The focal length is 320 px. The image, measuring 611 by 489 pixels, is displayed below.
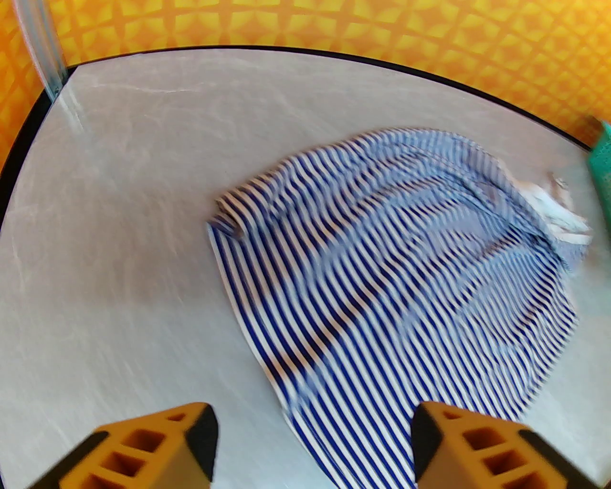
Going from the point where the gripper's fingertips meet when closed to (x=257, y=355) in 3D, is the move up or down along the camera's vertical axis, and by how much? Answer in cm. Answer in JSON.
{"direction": "down", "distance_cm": 3.2}

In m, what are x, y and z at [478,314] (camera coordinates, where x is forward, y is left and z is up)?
(0.275, -0.168, -0.060)

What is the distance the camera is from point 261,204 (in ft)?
0.896

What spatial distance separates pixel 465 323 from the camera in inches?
10.63

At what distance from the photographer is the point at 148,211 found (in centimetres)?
25.5

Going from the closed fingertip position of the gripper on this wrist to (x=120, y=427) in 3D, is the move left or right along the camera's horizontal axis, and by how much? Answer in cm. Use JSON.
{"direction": "left", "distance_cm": 4.4}

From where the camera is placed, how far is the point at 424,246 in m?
0.288

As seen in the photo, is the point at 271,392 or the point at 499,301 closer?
the point at 271,392

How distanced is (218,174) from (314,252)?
0.112m

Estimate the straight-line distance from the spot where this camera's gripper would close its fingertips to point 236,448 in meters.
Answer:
0.162

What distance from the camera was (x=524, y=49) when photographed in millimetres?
315

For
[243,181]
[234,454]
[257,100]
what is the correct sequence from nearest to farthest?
[234,454] < [243,181] < [257,100]

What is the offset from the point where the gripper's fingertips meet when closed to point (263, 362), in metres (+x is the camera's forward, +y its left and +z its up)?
(0.141, 0.027, -0.037)

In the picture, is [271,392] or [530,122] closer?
[271,392]

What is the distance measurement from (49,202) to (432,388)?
1.341 feet

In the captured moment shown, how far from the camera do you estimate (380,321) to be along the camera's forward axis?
0.258 metres

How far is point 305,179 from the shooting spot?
28.9cm

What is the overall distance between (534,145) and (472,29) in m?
0.213

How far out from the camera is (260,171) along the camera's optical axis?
0.936ft

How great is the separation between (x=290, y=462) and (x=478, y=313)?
8.62 inches

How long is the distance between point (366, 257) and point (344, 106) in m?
0.178

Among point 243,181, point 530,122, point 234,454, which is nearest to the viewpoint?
point 234,454

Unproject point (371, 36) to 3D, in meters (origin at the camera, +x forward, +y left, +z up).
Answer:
(0.350, -0.089, 0.295)

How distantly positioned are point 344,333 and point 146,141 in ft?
0.858

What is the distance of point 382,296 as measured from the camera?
26.5cm

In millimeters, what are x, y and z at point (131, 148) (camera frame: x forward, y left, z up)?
(271, 175, 105)

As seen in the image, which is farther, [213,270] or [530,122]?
[530,122]
